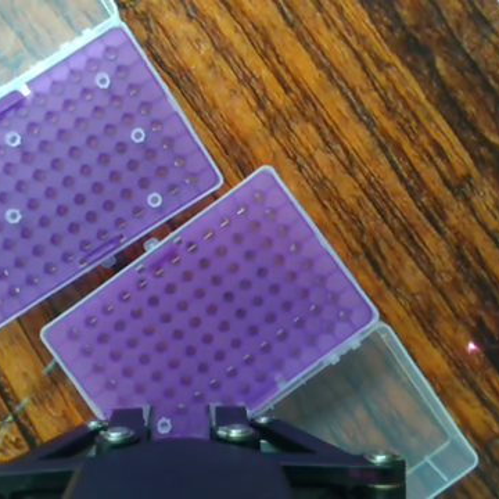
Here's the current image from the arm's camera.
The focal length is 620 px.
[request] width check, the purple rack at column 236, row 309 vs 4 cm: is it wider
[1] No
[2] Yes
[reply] 2
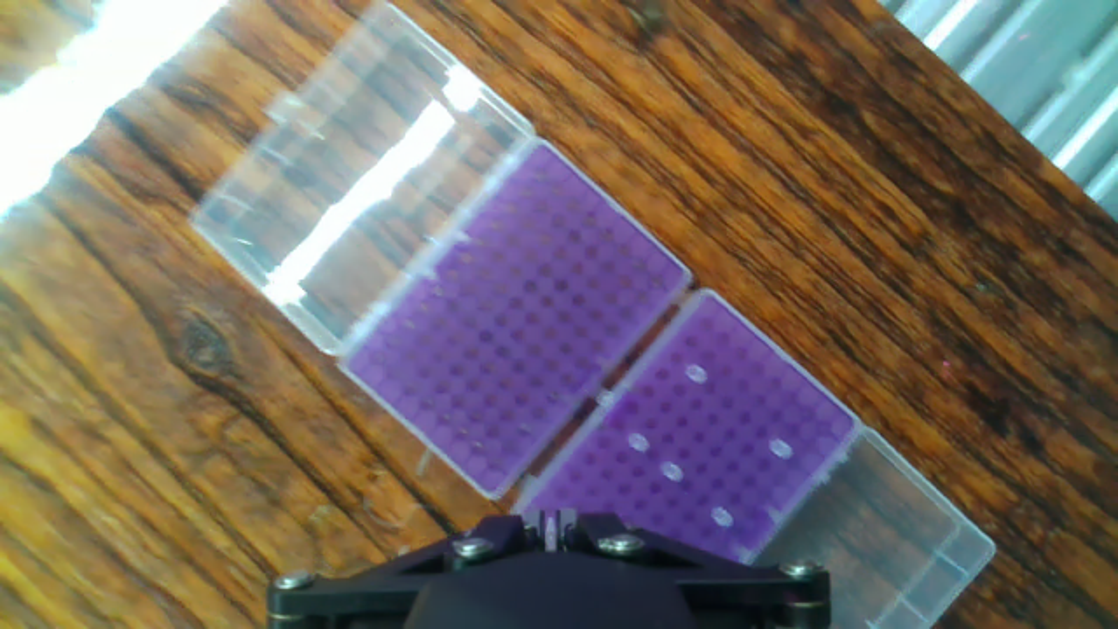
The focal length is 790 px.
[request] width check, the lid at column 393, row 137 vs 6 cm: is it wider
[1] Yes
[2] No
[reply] 1
